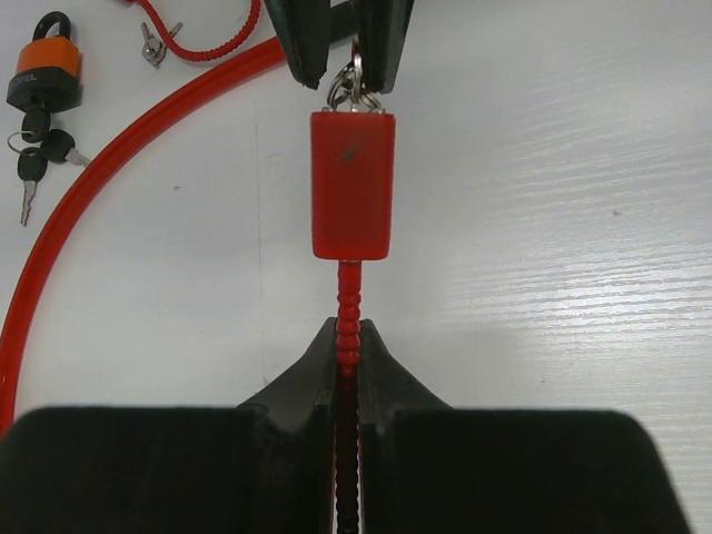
Q1. A puck slides from the key at <58, 147> horizontally toward the left border of the image. Will it go over the image's central vertical line?
A1. No

Q2. Starting at the middle of the photo, does the path to the key at <58, 147> head away from or towards the left border?
A2. Towards

Q3. If a depth map placed the key at <58, 147> at the distance where the red rectangular plastic block at <352, 144> really is, would the mapped distance for the key at <58, 147> be too low or too high?
A3. Too low

